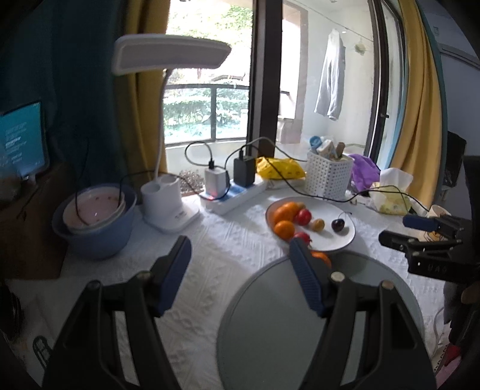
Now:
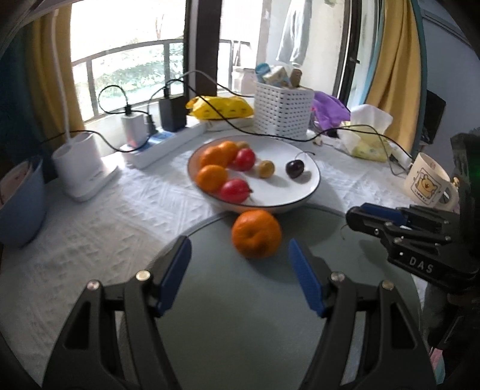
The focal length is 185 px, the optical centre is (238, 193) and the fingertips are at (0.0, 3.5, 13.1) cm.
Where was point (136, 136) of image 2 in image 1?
[218, 188]
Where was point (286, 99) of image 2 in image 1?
[333, 169]
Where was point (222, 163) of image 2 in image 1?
[290, 219]
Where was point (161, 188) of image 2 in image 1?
[242, 233]
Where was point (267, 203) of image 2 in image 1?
[320, 249]
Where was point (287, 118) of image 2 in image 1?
[333, 184]
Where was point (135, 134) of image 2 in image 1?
[217, 187]
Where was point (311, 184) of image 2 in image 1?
[349, 236]
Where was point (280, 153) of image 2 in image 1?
[327, 213]
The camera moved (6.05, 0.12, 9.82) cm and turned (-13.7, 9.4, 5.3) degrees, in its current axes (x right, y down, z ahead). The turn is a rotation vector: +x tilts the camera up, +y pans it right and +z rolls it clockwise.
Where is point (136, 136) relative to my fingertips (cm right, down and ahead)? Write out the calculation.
Match in image 1: (218, 188)
Lens distortion: too large to triangulate
Estimated depth ≈ 26.0 cm
Right of the camera ≈ -16.8 cm
Down from the camera ≈ -9.4 cm
From the fingertips = (right, down, depth) - fingertips = (-16.8, -9.4, 26.0) - (0.0, 3.5, 13.1) = (-16.8, -12.9, 12.9) cm
Is that point where the fingertips would close? no
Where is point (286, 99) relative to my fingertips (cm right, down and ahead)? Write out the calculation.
Match in image 1: (333, 169)
Lens distortion: too large to triangulate
Estimated depth ≈ 28.3 cm
Right of the camera ≈ 8.3 cm
Down from the camera ≈ -16.4 cm
From the fingertips = (right, down, depth) - fingertips = (8.3, -16.4, 28.3) - (0.0, 3.5, 13.1) = (8.3, -19.9, 15.2) cm
Is that point where the fingertips would close? no
